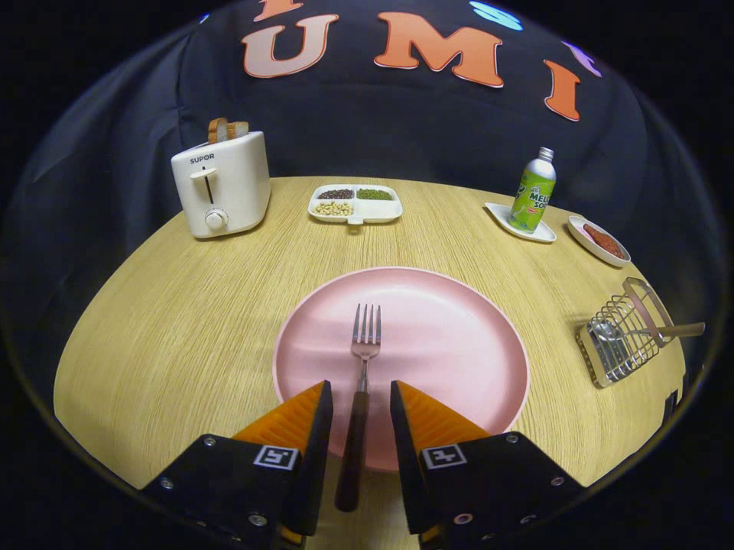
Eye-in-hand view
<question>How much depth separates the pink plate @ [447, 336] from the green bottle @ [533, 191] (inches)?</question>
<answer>Just about 5.1 inches.</answer>
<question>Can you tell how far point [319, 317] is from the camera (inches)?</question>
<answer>It's about 8.5 inches away.</answer>
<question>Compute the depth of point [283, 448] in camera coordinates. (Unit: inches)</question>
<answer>I'd estimate 2.5 inches.</answer>
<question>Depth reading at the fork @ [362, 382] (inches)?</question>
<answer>The depth is 6.2 inches.</answer>
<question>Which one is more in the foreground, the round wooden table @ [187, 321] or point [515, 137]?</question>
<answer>The round wooden table @ [187, 321] sits closer.</answer>
